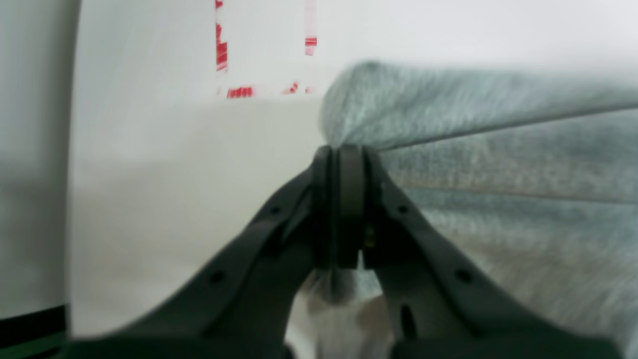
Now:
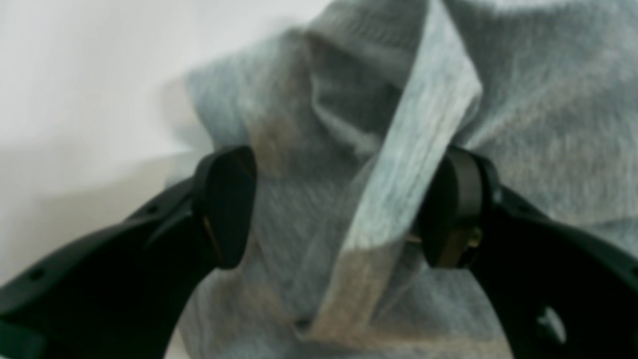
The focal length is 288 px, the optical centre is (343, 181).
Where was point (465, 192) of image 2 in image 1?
moved
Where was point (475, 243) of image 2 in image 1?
on the gripper
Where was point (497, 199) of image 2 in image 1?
on the gripper
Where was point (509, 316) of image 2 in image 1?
on the gripper
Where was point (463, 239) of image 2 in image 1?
on the gripper
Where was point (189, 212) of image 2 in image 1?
on the gripper
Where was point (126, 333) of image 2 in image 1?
on the gripper
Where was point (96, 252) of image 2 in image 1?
on the gripper
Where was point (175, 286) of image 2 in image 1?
on the gripper
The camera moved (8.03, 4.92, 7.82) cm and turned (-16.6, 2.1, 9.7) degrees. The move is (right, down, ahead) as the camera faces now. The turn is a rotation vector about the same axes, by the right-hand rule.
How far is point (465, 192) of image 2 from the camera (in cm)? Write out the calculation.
Same point in image 1: it moved, so can't triangulate
Estimated depth ~ 7.1 cm
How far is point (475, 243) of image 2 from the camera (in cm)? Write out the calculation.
Same point in image 1: it moves with the camera, so can't triangulate
Estimated depth ~ 7.6 cm
